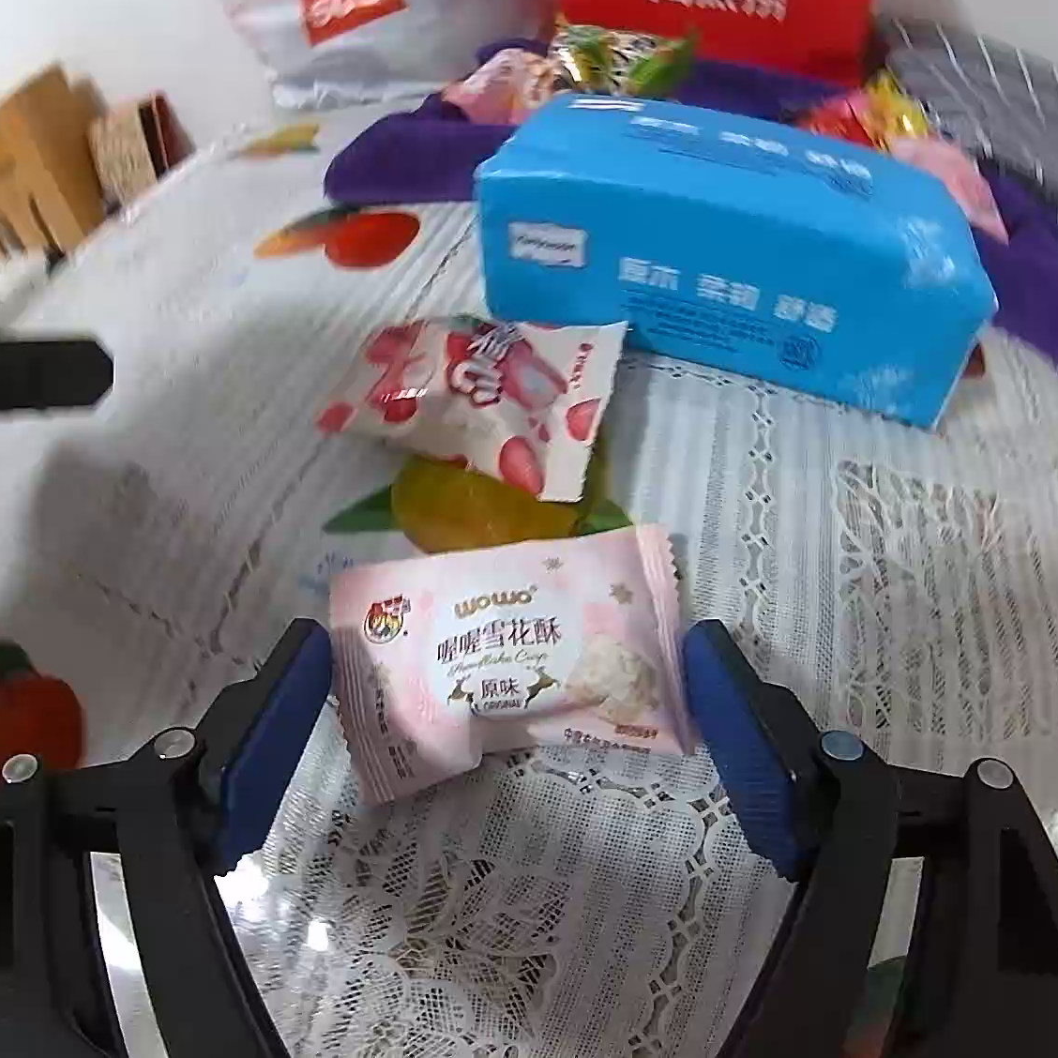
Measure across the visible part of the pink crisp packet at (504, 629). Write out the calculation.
Real size ≈ 4.1 cm
Opposite edges: (492, 549), (522, 747)
Apparent size = sqrt((522 - 492)^2 + (747 - 549)^2) = 200 px
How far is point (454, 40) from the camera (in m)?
0.337
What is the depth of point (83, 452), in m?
0.174
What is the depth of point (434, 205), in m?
0.251
